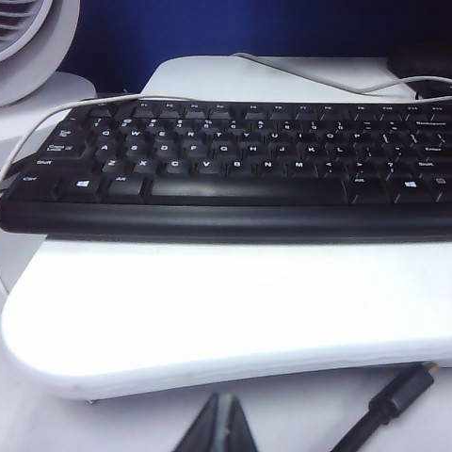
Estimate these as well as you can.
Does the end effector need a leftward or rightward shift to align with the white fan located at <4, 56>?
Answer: left
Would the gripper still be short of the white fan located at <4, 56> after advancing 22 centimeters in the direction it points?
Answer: yes
